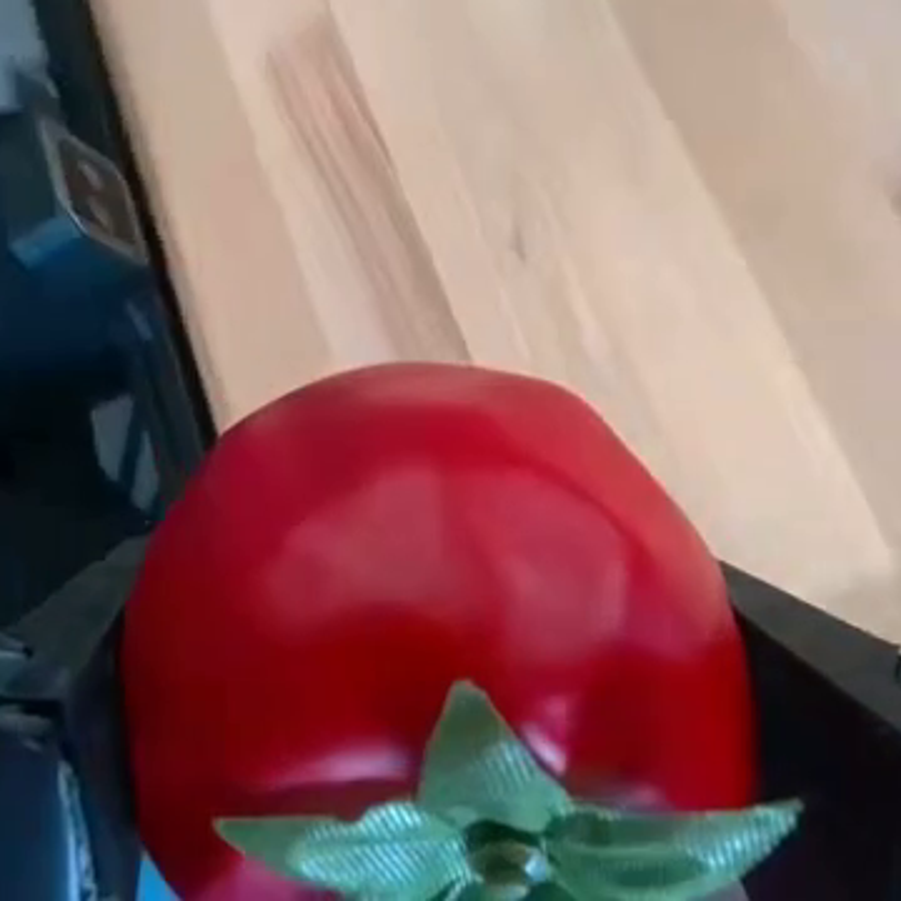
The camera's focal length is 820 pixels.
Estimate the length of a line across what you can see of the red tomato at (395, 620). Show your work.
Physical span: about 5.6 cm
Endpoints: (122, 677), (708, 555)
Span in pixels = sqrt((708 - 122)^2 + (677 - 555)^2) = 599 px
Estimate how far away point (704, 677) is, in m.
0.072
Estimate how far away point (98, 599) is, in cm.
8.2
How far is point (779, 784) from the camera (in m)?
0.081
